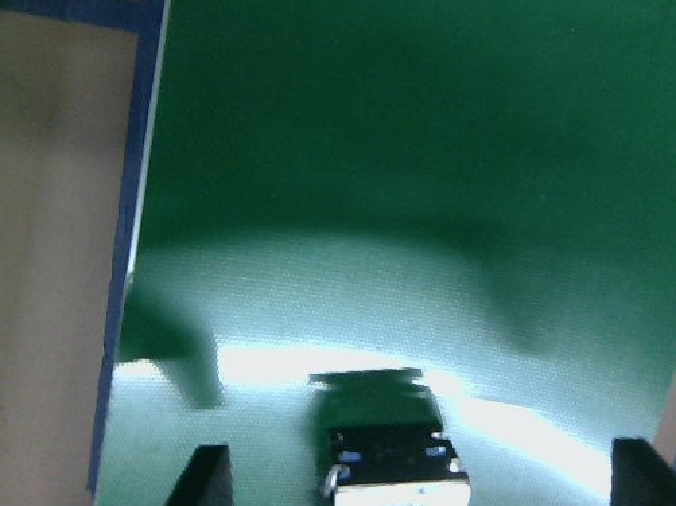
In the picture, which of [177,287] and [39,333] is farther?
[39,333]

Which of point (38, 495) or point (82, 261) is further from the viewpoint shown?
point (38, 495)

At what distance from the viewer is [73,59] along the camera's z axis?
0.21m

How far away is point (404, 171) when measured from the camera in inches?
6.13

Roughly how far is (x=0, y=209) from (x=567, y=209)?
0.18 metres

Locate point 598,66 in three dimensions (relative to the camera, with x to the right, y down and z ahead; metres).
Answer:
(0.065, -0.046, 0.151)

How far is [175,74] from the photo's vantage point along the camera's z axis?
145mm

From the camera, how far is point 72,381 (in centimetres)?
23.4

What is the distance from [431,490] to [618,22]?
127mm

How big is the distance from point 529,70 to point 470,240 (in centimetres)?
4.5

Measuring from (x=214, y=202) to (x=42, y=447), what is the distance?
0.474 feet

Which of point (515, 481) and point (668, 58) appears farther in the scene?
point (515, 481)

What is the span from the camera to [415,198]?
0.16 m

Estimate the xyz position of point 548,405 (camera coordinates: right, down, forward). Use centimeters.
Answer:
(5.9, 4.3, 17.4)

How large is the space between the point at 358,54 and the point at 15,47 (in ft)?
0.40

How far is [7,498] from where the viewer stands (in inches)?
9.62

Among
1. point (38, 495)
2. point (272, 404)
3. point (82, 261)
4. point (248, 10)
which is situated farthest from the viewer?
point (38, 495)

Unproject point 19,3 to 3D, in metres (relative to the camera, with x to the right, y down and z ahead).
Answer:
(-0.101, -0.079, 0.200)

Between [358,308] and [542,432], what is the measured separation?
6.5 cm

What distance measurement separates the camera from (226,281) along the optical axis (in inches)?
6.28

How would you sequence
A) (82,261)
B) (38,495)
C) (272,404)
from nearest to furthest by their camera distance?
(272,404), (82,261), (38,495)

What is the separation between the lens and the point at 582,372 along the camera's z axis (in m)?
0.17

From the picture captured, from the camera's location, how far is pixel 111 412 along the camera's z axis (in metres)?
0.17
